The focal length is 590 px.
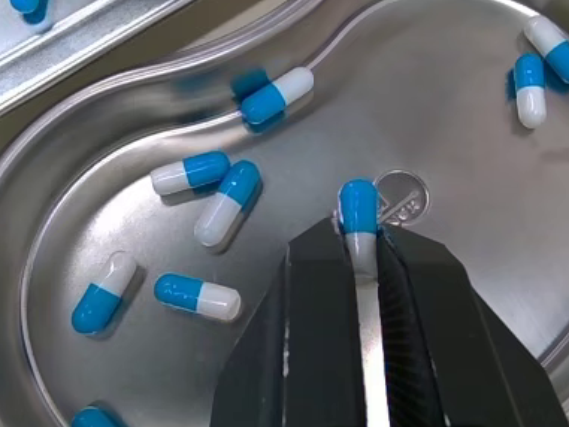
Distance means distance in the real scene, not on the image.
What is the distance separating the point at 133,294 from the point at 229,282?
0.023 m

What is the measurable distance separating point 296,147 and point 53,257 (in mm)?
66

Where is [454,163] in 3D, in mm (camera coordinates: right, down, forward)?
(45, -13, 153)

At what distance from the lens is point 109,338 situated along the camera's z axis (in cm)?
14.0

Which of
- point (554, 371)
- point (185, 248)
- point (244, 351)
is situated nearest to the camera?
point (244, 351)

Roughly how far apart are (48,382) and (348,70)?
0.108m

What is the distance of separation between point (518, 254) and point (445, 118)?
0.041 metres

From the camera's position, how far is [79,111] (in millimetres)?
133

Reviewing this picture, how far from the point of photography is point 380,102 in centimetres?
15.8

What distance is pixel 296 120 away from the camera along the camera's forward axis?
15.6cm

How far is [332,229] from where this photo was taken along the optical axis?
0.098m

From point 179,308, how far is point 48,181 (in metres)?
0.043

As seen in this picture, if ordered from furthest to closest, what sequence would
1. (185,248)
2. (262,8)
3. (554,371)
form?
(262,8) > (185,248) > (554,371)

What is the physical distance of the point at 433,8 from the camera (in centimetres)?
16.4

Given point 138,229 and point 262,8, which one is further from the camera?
point 262,8

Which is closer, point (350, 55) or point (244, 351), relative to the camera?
point (244, 351)

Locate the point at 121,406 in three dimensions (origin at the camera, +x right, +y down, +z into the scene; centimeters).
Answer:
(-3.7, 4.4, 13.6)

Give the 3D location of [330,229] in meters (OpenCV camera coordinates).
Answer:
(0.008, 0.003, 0.098)

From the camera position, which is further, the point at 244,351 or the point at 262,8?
the point at 262,8

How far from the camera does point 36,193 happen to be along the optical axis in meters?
0.138

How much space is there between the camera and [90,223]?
5.80 inches

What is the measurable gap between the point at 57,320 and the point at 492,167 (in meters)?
0.116

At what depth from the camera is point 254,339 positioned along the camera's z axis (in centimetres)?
7.4
